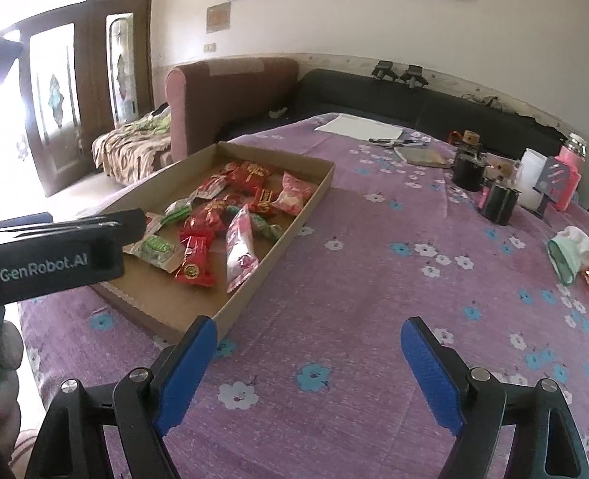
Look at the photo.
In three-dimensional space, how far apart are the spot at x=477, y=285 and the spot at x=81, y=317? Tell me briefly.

38.8cm or so.

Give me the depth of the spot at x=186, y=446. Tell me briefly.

Roughly 12.0cm.

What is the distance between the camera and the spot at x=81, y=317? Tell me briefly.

Roughly 18.1cm.

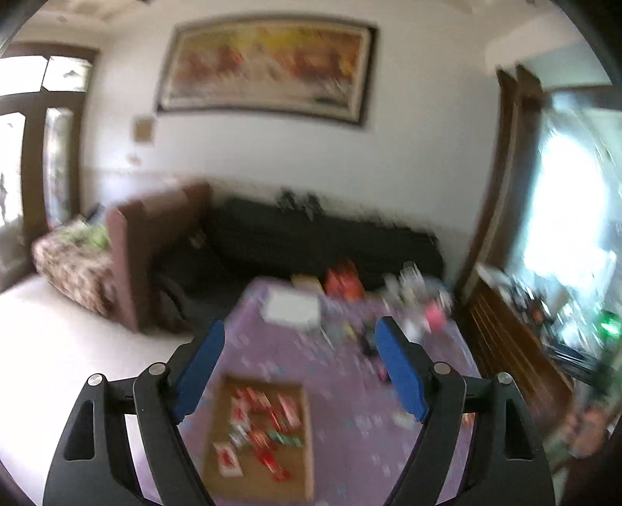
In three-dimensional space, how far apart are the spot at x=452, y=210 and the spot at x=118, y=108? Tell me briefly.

351.5cm or so.

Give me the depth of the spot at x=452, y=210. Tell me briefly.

Roughly 173.1cm.

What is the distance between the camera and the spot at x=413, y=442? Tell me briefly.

Roughly 39.8cm.

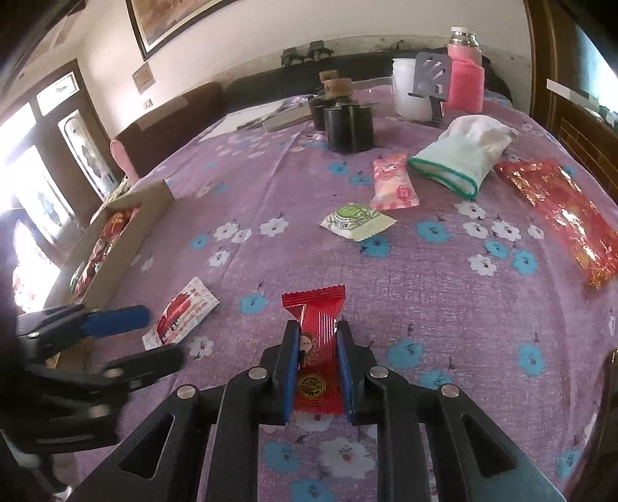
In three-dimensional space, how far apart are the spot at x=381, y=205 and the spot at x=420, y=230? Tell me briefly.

3.7cm or so.

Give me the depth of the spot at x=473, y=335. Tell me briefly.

Roughly 11.0cm.

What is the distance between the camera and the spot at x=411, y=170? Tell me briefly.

Roughly 21.4cm.

